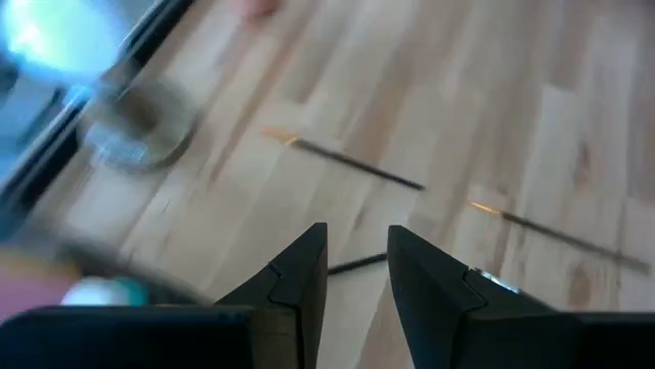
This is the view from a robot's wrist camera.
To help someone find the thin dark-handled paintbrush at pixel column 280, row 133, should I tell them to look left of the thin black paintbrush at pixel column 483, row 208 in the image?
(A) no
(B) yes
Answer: B
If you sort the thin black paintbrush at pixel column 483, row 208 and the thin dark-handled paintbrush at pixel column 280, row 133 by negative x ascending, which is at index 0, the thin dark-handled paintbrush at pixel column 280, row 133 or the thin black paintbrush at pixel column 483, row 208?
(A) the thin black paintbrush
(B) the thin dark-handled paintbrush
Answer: A
